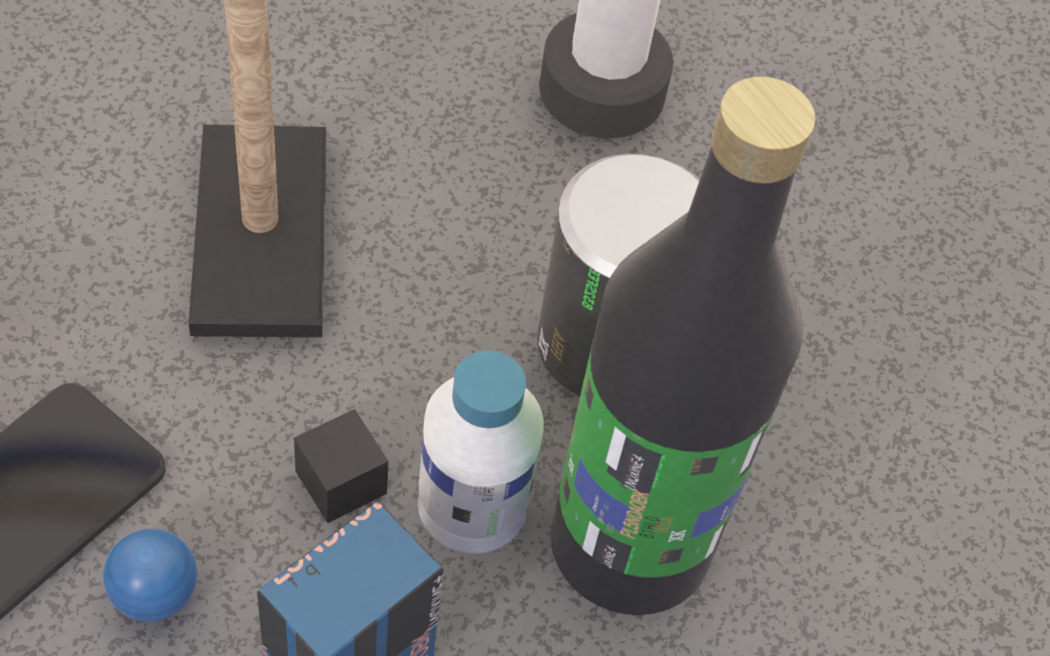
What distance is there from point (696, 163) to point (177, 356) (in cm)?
29.8

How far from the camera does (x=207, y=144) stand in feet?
2.84

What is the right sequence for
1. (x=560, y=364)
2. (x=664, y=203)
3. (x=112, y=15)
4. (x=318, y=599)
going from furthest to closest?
(x=112, y=15), (x=560, y=364), (x=664, y=203), (x=318, y=599)

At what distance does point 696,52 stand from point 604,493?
0.36 metres

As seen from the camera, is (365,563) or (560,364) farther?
(560,364)

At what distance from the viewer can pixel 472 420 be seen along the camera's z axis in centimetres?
69.1

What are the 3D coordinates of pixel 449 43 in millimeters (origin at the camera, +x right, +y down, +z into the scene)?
(-42, -160, 941)

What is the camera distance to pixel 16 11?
92.5 cm

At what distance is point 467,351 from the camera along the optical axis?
82.8cm

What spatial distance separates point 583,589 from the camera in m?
0.75

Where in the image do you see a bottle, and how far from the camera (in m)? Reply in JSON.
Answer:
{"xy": [686, 369], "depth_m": 0.597}

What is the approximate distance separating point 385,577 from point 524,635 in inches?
4.53

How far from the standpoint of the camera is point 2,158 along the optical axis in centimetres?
86.8

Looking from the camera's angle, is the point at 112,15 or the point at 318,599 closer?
the point at 318,599

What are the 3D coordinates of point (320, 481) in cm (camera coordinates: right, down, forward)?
(-9.1, 6.9, 74.6)

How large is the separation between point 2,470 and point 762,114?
16.16 inches

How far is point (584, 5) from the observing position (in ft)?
2.83

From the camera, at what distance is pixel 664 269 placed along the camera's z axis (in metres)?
0.59
